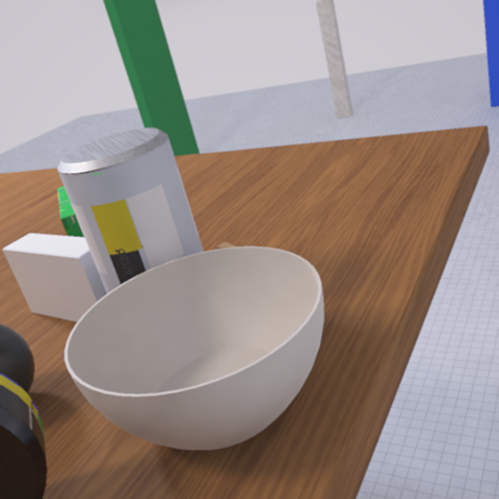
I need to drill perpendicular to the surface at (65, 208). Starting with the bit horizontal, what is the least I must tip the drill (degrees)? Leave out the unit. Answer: 89
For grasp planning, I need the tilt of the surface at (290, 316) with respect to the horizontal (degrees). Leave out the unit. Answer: 60
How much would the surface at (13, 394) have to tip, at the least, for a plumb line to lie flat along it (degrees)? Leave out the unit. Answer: 25
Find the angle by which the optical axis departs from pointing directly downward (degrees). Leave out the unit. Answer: 66
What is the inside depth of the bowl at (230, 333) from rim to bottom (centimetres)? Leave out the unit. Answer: 5.2
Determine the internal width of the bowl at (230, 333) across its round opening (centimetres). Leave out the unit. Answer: 12.2
